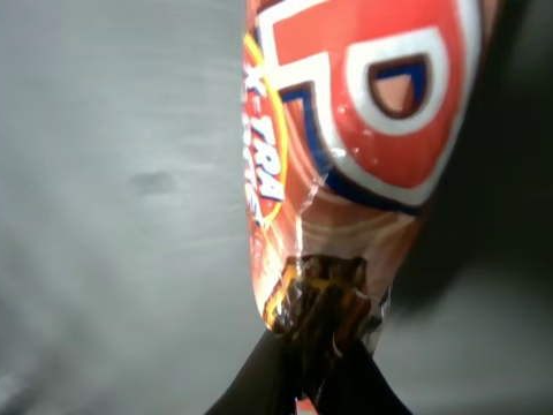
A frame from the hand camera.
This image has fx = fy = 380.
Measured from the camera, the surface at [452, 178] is 0.083 meters away.
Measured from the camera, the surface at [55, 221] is 0.129 meters away.
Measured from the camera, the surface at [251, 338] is 0.128 meters away.
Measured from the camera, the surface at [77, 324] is 0.151 meters away.
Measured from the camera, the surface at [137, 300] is 0.136 meters away.
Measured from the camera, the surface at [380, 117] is 0.054 meters away.
